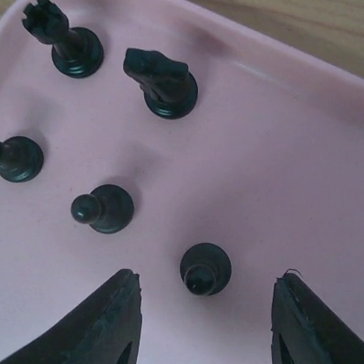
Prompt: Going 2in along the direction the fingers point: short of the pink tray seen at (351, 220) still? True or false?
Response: False.

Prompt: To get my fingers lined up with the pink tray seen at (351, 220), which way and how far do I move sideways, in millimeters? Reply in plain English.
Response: Centering the tool tip on the pink tray seen at (351, 220) calls for a sideways translation of 44mm right.

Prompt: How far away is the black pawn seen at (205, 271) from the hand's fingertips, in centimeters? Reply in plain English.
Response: Straight-line range from the fingertips to the black pawn seen at (205, 271): 0.7cm.

